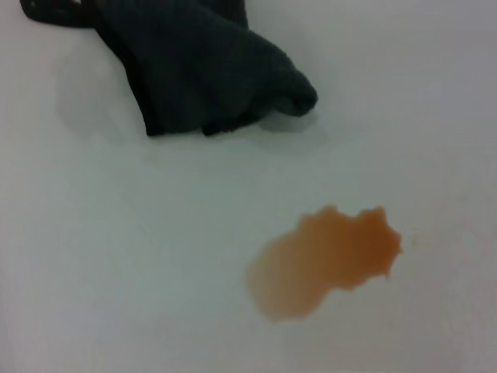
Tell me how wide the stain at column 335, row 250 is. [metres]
0.039 m.
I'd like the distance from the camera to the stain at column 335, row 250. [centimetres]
25.9 cm.
